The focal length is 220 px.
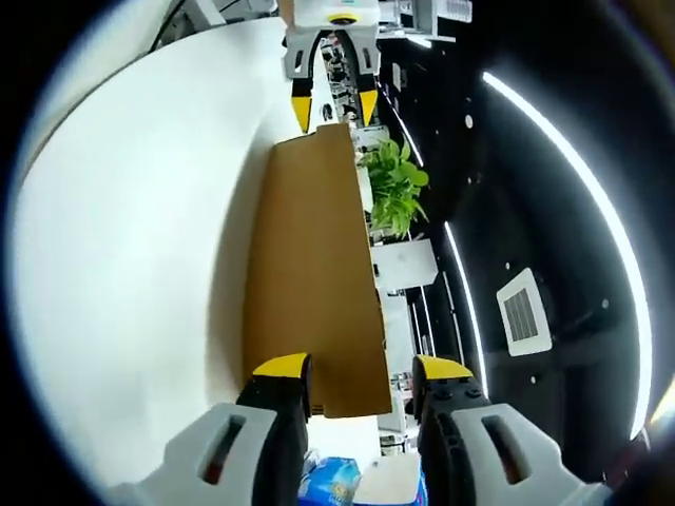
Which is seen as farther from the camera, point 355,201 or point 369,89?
point 369,89

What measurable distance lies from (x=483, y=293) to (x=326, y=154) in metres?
3.746

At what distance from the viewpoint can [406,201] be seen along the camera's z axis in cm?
76.2

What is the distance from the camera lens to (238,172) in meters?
0.162

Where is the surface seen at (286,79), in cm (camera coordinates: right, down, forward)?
(-12.9, -33.2, 30.0)

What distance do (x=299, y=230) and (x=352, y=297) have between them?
7.0 centimetres

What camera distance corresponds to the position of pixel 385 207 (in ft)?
2.490

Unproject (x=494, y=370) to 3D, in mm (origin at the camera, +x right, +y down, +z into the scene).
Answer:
(2301, 1883, 2794)

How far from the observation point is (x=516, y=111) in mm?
1581

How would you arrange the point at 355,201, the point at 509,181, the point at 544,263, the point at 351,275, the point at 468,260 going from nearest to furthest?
the point at 351,275 → the point at 355,201 → the point at 544,263 → the point at 509,181 → the point at 468,260

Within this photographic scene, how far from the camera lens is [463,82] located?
2272 millimetres

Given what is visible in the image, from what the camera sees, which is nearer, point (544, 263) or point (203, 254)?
point (203, 254)

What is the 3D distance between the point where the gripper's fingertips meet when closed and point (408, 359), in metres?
1.141

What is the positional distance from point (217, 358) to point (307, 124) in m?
0.238

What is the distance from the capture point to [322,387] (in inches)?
4.43

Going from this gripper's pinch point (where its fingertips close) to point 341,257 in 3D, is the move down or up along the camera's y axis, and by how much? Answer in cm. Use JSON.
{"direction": "up", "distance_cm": 5.5}

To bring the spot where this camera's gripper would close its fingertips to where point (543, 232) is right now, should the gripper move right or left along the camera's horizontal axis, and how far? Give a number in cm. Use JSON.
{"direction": "right", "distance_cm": 200.7}

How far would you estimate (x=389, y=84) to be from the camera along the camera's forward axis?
4.494m

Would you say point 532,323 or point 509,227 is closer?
point 532,323

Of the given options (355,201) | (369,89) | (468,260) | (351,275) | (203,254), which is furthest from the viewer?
(468,260)

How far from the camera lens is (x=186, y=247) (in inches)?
3.85

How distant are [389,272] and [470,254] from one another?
6.641 ft

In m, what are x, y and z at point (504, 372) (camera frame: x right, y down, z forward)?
(2.289, 1.773, 2.484)

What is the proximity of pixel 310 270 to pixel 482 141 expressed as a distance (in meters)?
3.373

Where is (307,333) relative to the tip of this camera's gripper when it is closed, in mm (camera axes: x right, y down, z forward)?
(-41, -7, 3)

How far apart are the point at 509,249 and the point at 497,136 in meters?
1.493

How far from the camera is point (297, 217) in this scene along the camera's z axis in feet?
0.576
